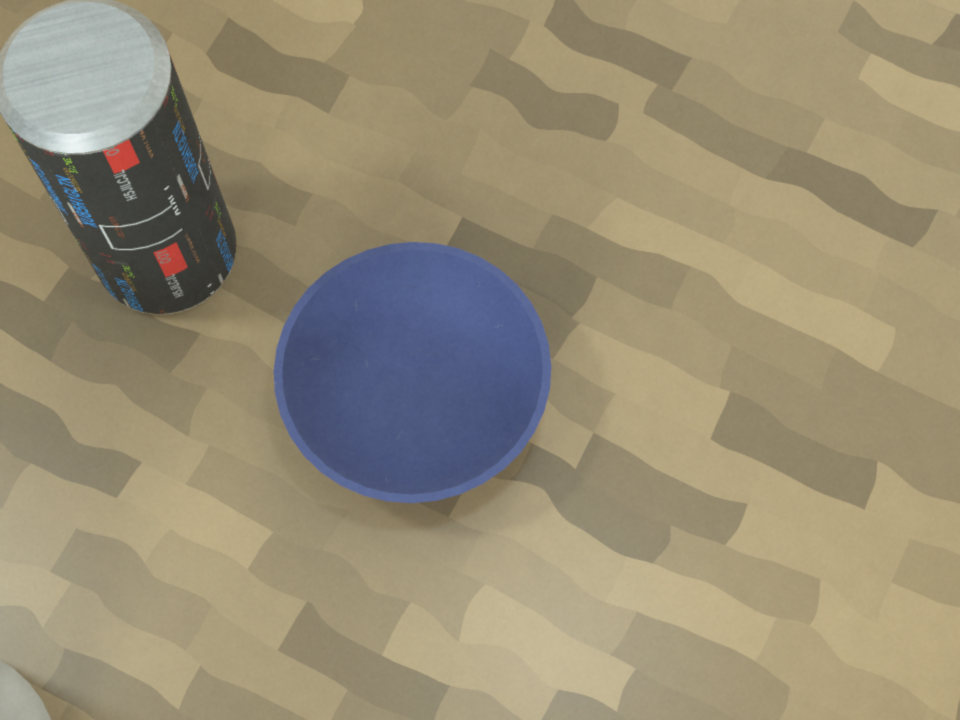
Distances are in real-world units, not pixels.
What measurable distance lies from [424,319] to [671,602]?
0.134 m

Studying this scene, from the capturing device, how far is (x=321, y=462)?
1.771ft

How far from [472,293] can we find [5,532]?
0.185 meters

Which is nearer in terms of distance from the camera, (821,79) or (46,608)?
(46,608)

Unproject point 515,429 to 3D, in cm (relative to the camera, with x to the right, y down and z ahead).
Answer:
(1.2, 2.4, 55.3)

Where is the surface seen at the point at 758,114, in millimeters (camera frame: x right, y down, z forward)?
(107, -95, 617)

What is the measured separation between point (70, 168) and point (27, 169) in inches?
5.70

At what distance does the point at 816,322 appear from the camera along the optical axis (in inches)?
23.09

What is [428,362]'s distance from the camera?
579 mm

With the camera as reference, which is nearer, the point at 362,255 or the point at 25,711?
the point at 25,711

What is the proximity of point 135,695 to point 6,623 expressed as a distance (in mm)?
53

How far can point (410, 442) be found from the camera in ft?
1.864

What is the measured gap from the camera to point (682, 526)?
560 mm

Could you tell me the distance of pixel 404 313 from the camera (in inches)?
22.92

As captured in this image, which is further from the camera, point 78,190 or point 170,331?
point 170,331

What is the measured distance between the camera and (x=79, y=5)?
0.482 meters

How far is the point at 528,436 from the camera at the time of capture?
21.34 inches
